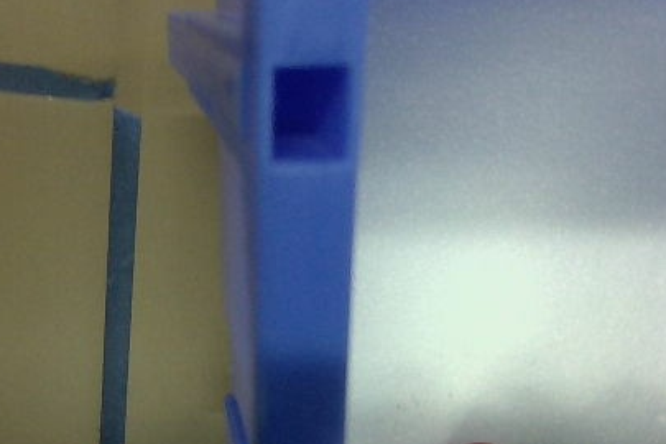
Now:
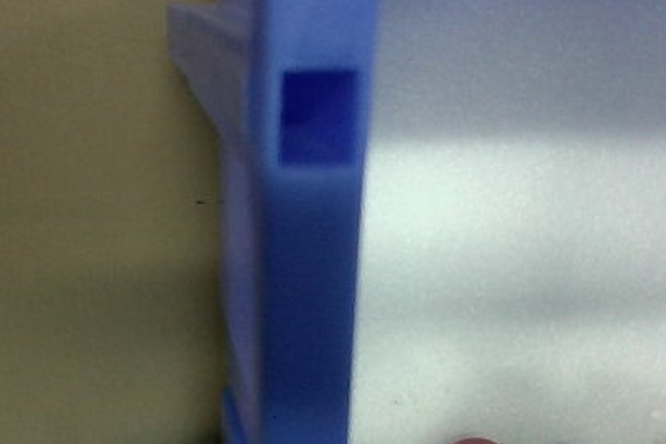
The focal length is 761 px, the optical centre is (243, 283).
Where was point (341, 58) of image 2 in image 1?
moved
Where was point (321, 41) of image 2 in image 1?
moved
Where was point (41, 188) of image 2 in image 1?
out of view
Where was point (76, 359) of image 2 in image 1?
out of view
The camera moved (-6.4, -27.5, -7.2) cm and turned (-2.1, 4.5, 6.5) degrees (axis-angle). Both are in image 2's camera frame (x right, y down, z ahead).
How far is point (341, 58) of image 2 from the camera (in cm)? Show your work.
Match in image 1: it moved, so can't triangulate
Depth ≈ 8.4 cm
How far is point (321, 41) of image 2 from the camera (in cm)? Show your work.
Match in image 1: it moved, so can't triangulate
Depth ≈ 8.3 cm
